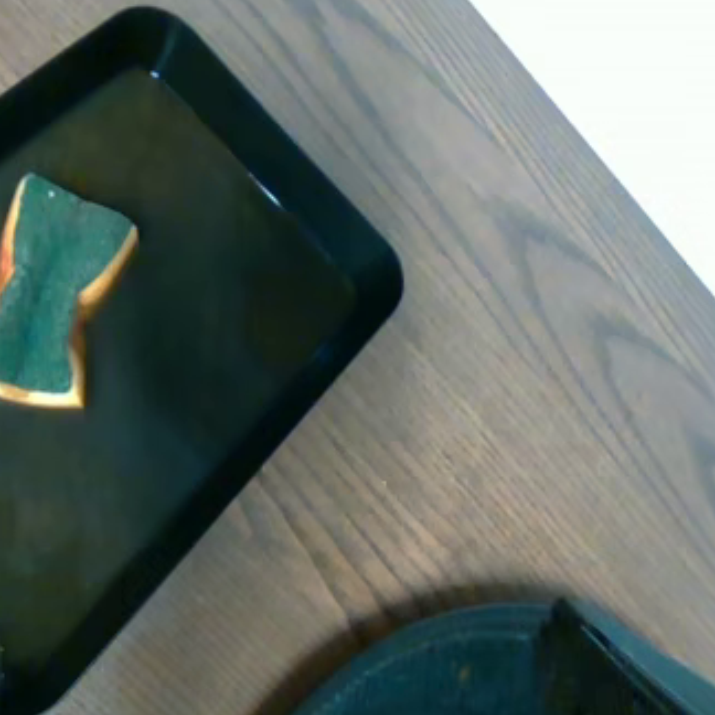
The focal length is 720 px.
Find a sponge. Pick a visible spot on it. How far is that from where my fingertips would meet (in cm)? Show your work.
Where the fingertips would meet: pixel (261, 634), depth ≈ 9.5 cm
Sponge: pixel (69, 239), depth ≈ 30.5 cm
Forward = object depth - fingertip depth = 30.5 - 9.5 = 21.0 cm
Right of the fingertips ≈ -8.4 cm
Down from the fingertips ≈ -9.4 cm
Distance = √(forward² + right² + down²) = √(21.0² + (-8.4)² + (-9.4)²) = 24.5 cm
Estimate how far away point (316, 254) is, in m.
0.38
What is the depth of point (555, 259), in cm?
44.6
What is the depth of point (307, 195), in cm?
35.9
